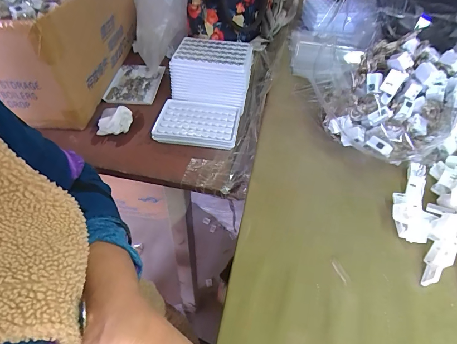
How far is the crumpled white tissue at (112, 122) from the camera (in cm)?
50.6
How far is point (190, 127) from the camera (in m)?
0.503
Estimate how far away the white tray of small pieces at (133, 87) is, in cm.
60.2
